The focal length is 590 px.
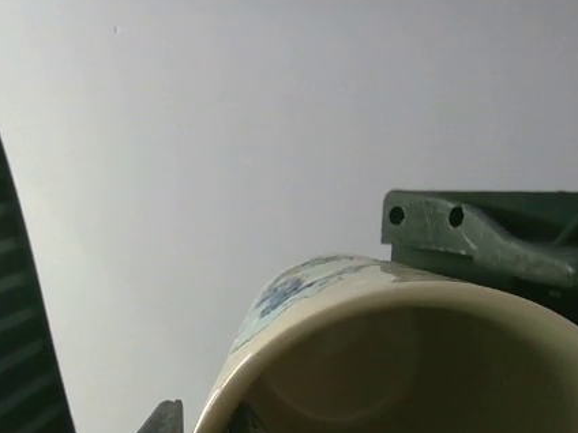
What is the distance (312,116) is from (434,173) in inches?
5.79

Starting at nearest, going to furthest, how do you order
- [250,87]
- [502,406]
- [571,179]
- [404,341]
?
[502,406] < [404,341] < [571,179] < [250,87]

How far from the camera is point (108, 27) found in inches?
28.43

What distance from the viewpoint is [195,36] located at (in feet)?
2.29

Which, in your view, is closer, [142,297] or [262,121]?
[262,121]

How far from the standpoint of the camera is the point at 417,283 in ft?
0.38

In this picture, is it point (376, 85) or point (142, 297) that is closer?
point (376, 85)

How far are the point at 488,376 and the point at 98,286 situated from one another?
27.75 inches

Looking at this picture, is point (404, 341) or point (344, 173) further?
point (344, 173)

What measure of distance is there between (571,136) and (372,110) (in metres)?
0.20

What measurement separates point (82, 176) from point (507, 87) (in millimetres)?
517

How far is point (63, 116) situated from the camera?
0.76 m

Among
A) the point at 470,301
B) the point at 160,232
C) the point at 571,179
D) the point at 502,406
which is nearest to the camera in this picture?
the point at 470,301

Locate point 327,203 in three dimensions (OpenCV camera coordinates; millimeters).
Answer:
(43, -14, 701)

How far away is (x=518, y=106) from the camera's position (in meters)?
0.64

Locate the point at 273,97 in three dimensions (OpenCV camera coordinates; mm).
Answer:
(-20, -135, 692)

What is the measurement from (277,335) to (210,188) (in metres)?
0.63

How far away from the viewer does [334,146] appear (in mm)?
687

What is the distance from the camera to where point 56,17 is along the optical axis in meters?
0.74

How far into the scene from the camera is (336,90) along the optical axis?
0.67 meters

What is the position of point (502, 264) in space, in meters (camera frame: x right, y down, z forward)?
(0.064, 0.015, 0.189)

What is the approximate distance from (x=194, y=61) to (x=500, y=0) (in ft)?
1.08

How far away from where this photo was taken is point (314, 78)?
67.7 centimetres
